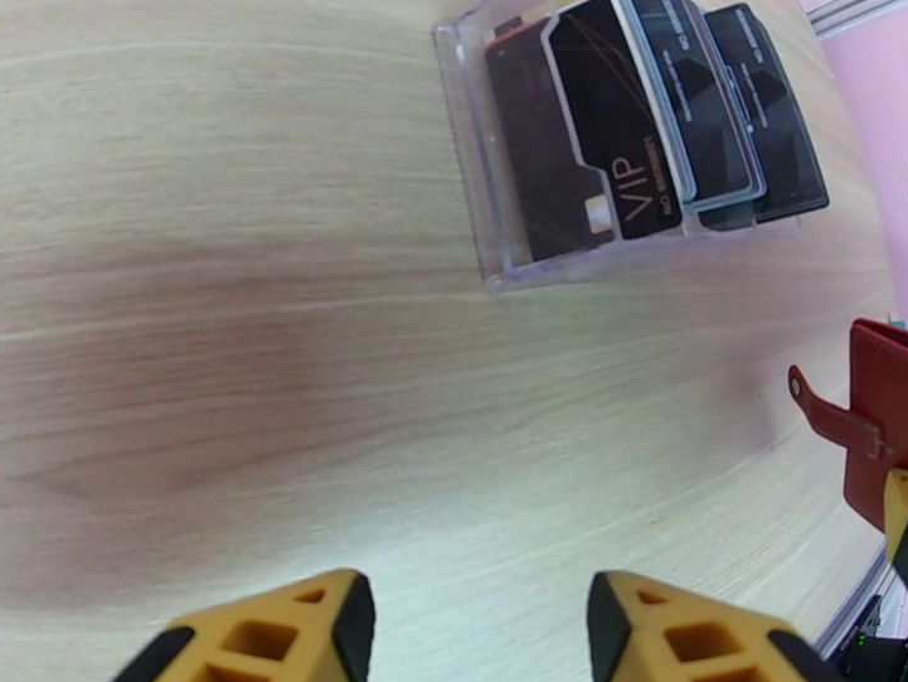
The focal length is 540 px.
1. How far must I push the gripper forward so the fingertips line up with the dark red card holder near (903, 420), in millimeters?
70 mm.
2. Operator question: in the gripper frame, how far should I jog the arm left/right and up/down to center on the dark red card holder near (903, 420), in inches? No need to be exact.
7 in to the right and 1 in down.
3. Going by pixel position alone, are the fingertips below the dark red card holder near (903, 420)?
Yes.
